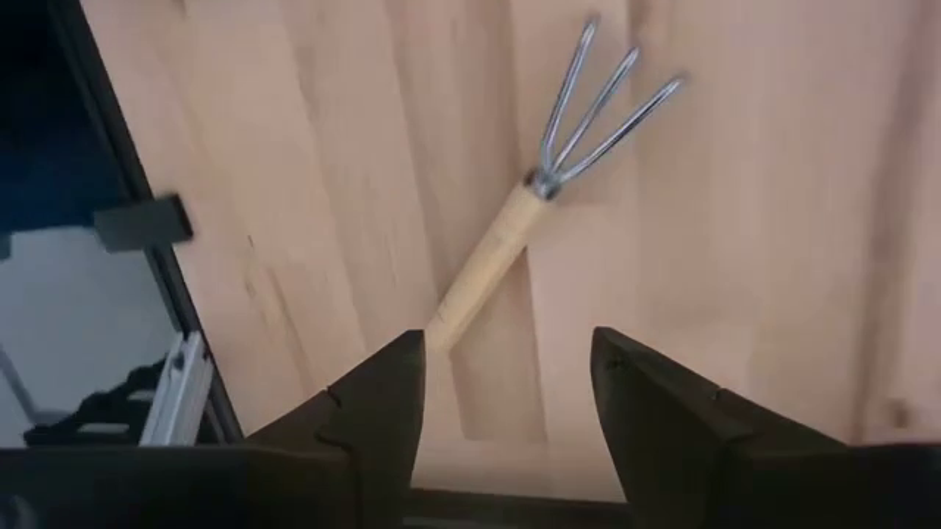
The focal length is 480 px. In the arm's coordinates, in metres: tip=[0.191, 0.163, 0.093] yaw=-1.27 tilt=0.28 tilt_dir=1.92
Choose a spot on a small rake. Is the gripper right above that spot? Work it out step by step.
Small rake: pixel (513, 234)
Spot straight below the gripper: (559, 224)
Offset right in the picture ≈ -0.017 m
Offset up in the picture ≈ -0.001 m
Picture right, in the arm's axes = (cos(yaw), sin(yaw)) = (cos(-1.27), sin(-1.27)) = (0.296, -0.955)
Picture up, in the arm's axes = (-sin(yaw), cos(yaw)) = (0.955, 0.296)
Move = offset right · picture right + offset up · picture up = -0.017 · (0.296, -0.955) + (-0.001) · (0.955, 0.296) = (-0.006, 0.016) m
Target = tip + move = (0.191, 0.163) + (-0.006, 0.016) = (0.185, 0.179) m
Length of the move = √((-0.006)² + 0.016²) = 0.017 m
Lined up (within 0.02 m)? 0.017 < 0.02, so yes
